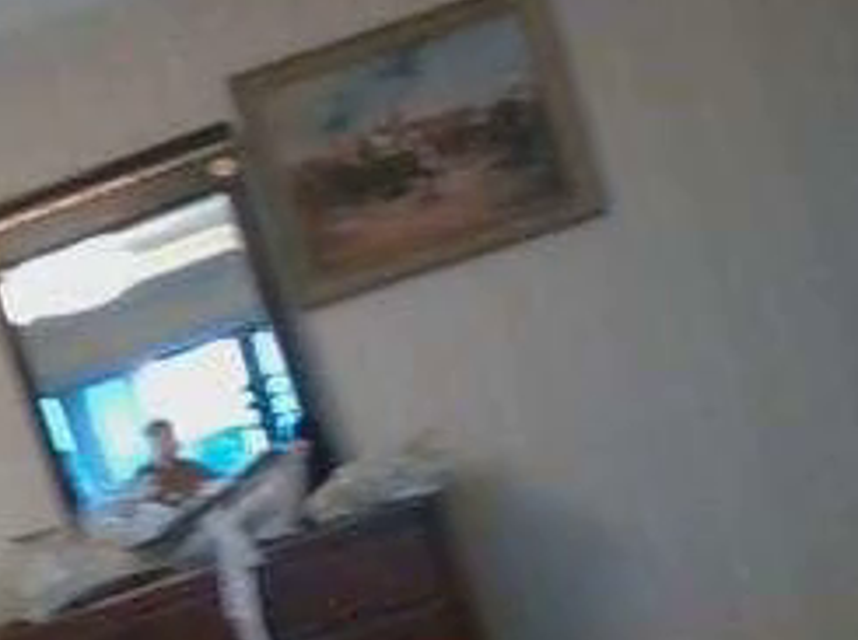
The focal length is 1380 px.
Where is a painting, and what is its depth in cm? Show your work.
Position in the image: (407, 145)
Endpoints: (261, 193), (571, 94)
Size in the image = √((571 - 261)² + (193 - 94)²) = 325 px
Actual size ≈ 81.9 cm
Distance from the camera = focal length · actual size / size in the image = 1380 · 81.9 / 325 = 347.8 cm
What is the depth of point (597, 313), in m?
3.479
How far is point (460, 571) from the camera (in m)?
3.078
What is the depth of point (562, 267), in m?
3.473
